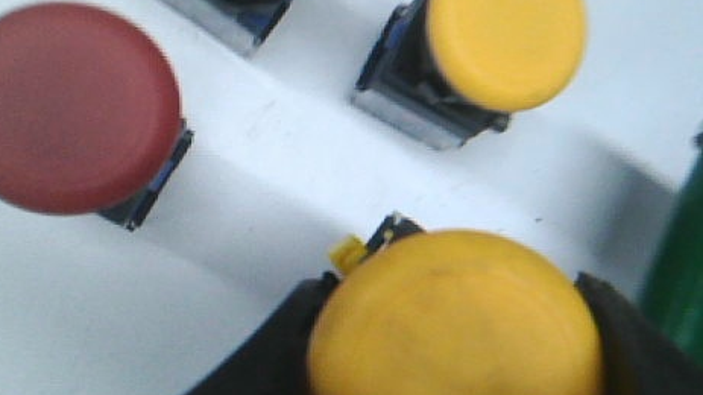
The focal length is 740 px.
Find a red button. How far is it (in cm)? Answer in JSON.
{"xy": [72, 91], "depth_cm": 13.4}
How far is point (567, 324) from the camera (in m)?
0.102
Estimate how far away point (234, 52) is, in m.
0.218
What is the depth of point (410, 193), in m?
0.233
